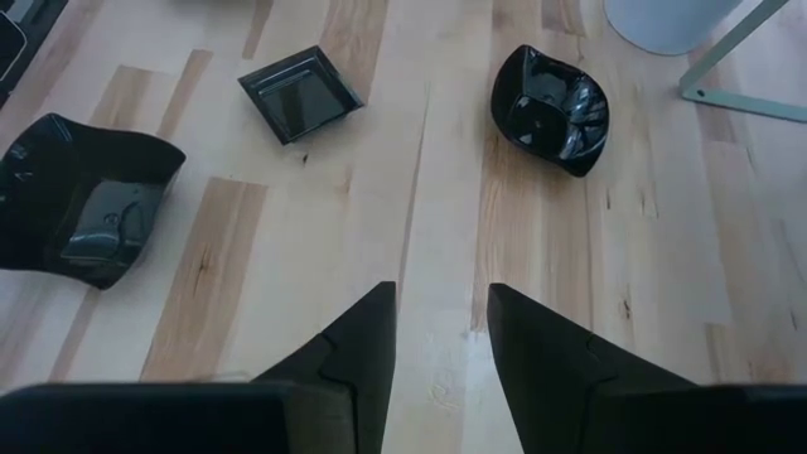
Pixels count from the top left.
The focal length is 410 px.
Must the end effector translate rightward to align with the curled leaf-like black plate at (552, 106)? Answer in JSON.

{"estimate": true}

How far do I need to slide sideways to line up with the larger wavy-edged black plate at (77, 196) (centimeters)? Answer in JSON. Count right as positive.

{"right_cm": -20.1}

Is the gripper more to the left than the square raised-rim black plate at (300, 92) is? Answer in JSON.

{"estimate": false}

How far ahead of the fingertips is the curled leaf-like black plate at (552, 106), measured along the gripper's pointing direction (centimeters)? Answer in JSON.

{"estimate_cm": 21.0}

